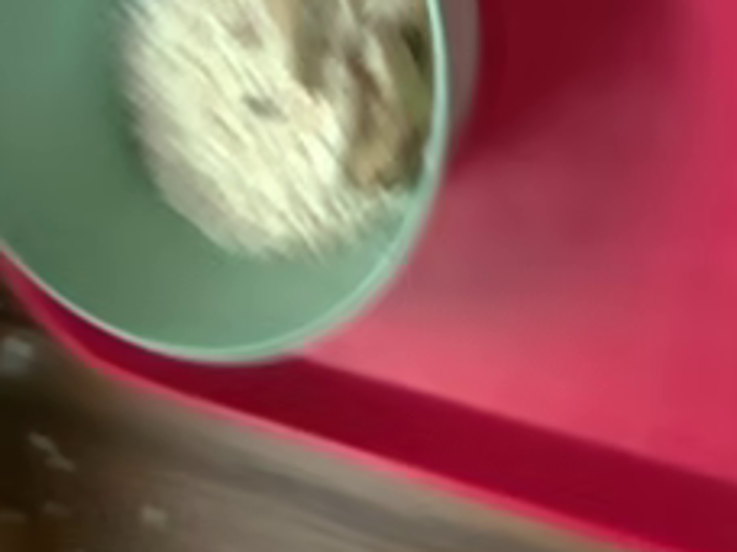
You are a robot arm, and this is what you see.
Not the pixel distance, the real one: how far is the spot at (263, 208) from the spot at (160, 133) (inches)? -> roughly 1.2 inches
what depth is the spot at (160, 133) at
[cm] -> About 24.2 centimetres.
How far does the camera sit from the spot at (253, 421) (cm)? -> Its depth is about 25.9 centimetres.
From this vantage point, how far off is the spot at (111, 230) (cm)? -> Close to 23.8 centimetres.
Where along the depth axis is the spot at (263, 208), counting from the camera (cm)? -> I'd say 23.6 centimetres.
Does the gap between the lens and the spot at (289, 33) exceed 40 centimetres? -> no
